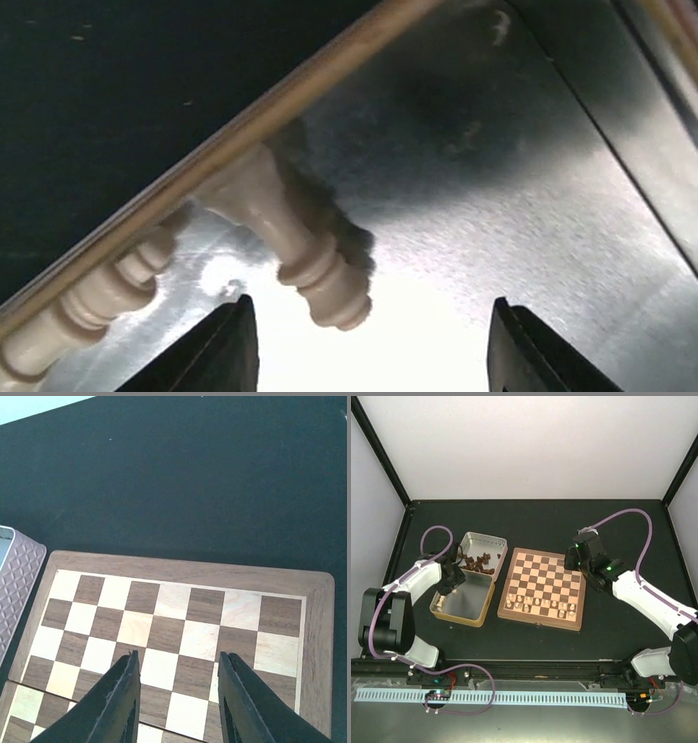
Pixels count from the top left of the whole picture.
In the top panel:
Q: How far is the silver tin tray at column 580, row 253 from where the picture was taken? Answer in centimeters.
A: 13.7 centimeters
Q: Lateral shift needed to align the end effector with the silver tin tray at column 580, row 253? Answer in centimeters.
A: Right 5.1 centimeters
